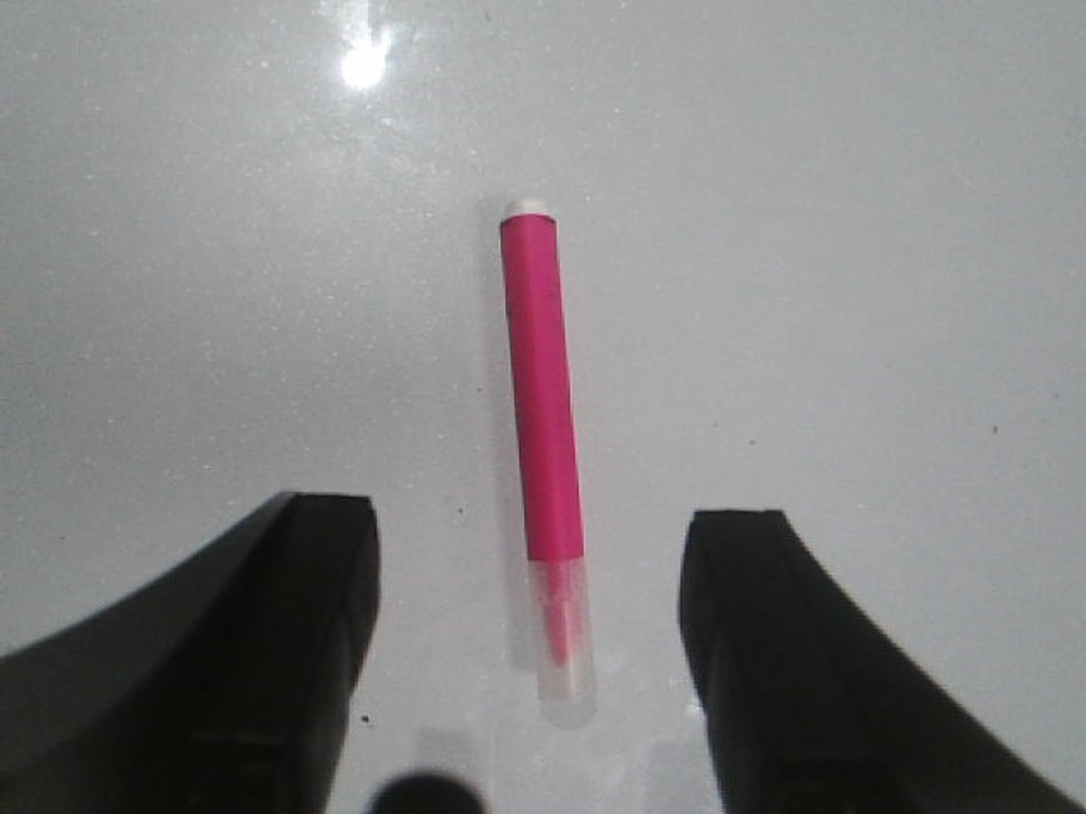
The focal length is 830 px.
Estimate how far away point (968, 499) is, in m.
0.24
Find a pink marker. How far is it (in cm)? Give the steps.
Location: (530, 233)
Edge pixels: (525, 200), (568, 701)
Size in the image = √((568 - 525)² + (701 - 200)²) = 503 px
Actual size ≈ 13.6 cm
Distance from the camera = focal length · actual size / size in the image = 830 · 13.6 / 503 = 22.4 cm
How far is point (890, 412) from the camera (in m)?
0.24
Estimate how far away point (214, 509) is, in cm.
22.1
